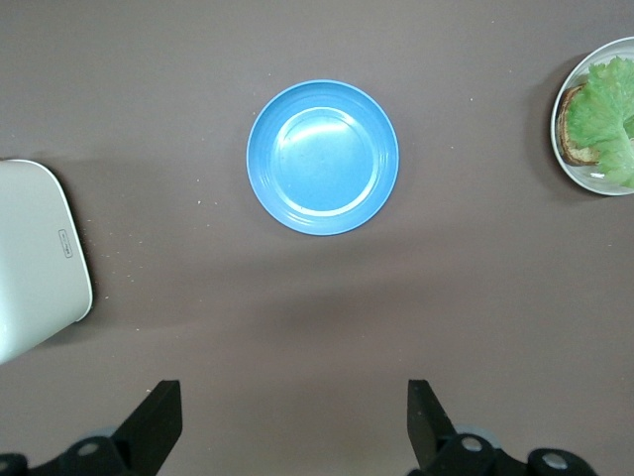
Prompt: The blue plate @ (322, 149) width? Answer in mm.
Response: Approximately 197 mm

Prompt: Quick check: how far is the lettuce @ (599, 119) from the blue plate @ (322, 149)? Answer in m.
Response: Approximately 0.351 m

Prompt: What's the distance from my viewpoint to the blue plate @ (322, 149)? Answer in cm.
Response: Approximately 51.2 cm

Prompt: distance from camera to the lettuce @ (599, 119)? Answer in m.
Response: Approximately 0.478 m

